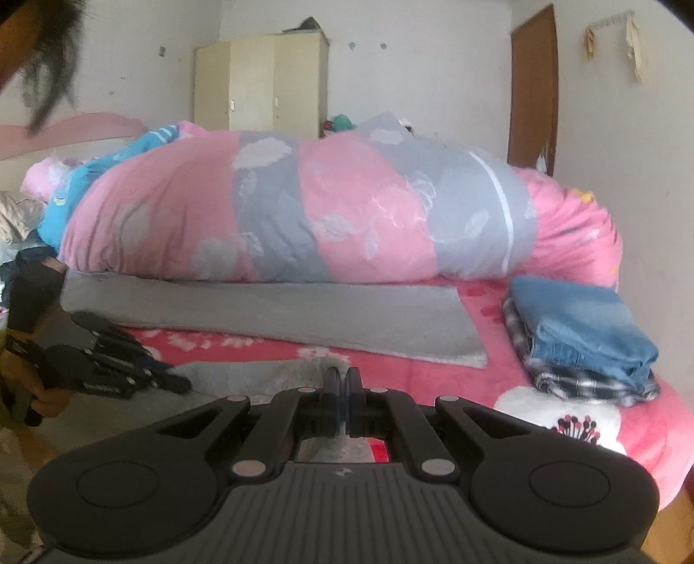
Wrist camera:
**Question:** Determine whether point [287, 183] is positioned at a distance of less than 110 centimeters from the camera.
**Answer:** yes

**Question:** Determine whether point [443, 283] is positioned at a distance of less than 100 centimeters from the camera.
**Answer:** yes

**Question:** Determine whether point [210, 275] is positioned at a distance of less than 30 centimeters from the camera.
**Answer:** no

